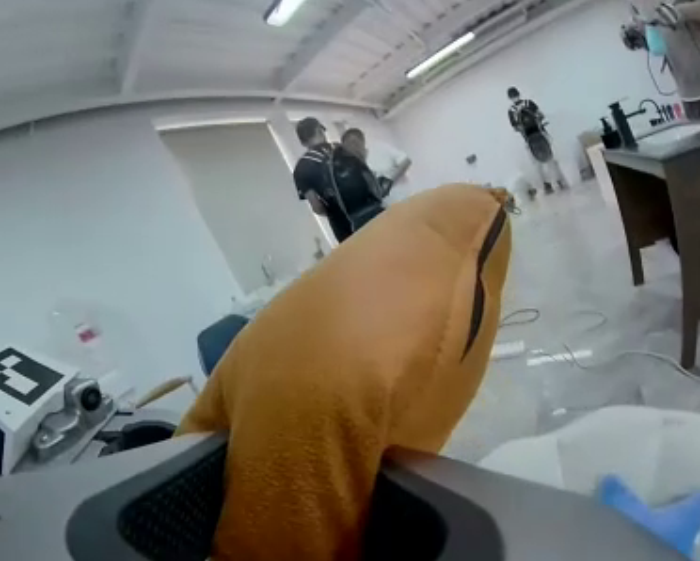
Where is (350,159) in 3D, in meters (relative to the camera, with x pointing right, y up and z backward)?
(0.022, 0.749, -1.718)

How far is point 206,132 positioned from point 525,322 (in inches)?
119.97

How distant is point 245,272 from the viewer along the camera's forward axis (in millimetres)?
2224

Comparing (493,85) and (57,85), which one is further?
(493,85)

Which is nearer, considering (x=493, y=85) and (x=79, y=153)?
(x=79, y=153)

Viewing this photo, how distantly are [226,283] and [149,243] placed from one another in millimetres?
642

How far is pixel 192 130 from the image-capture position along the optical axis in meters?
2.293

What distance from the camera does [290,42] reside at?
2.429 metres

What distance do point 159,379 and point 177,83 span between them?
243.8 cm

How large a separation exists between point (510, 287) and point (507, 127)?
3.513m

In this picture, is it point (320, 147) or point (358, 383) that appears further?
point (320, 147)

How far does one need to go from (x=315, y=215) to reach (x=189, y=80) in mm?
1909

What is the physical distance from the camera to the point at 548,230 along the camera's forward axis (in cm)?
278.5

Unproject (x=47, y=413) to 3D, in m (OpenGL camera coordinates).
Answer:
(-0.194, -0.087, -0.110)

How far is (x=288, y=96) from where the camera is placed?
10.187 ft

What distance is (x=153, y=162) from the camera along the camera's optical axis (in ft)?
5.901

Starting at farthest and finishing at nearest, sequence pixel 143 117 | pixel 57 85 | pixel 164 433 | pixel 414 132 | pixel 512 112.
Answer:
1. pixel 414 132
2. pixel 512 112
3. pixel 143 117
4. pixel 57 85
5. pixel 164 433

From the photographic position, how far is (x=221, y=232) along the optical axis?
2.166 m

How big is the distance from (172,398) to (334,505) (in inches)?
75.75

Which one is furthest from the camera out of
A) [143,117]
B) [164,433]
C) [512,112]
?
[512,112]

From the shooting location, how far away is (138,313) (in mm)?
1474

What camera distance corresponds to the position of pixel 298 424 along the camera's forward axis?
73mm

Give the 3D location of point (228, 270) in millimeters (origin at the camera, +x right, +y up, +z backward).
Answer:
(-934, 90, -2070)
